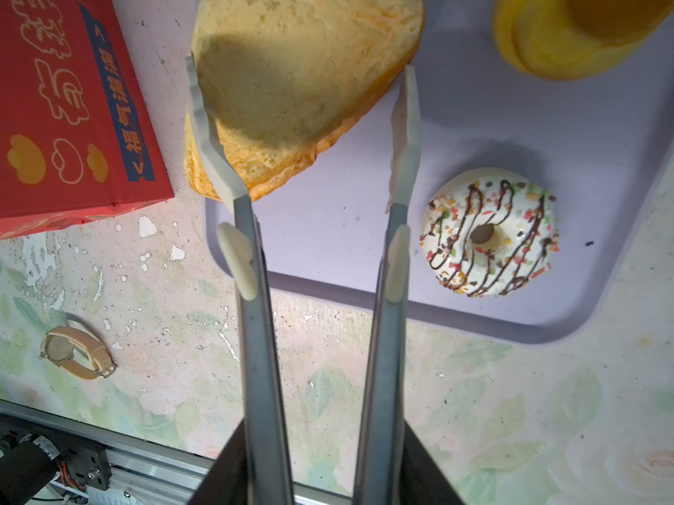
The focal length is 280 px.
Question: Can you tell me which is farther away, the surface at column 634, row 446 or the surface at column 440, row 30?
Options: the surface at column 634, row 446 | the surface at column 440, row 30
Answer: the surface at column 634, row 446

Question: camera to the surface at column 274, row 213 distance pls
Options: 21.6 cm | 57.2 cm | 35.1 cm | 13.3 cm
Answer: 21.6 cm

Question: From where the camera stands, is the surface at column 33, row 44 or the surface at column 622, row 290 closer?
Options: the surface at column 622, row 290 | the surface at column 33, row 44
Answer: the surface at column 33, row 44

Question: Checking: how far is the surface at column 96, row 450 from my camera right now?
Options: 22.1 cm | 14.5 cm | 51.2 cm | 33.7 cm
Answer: 33.7 cm

